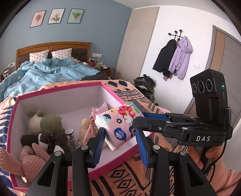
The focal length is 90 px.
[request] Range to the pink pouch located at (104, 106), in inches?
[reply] 10.3 in from the camera.
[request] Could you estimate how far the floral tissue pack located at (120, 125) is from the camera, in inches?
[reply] I'd estimate 5.0 in.
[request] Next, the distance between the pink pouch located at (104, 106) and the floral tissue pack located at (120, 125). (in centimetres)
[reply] Best guess: 14.7 cm.
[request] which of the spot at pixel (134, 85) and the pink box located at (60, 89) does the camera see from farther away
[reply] My answer is the spot at pixel (134, 85).
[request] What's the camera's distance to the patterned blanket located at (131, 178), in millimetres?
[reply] It's about 177 mm away.
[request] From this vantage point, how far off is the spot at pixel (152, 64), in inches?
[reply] About 61.8 in.
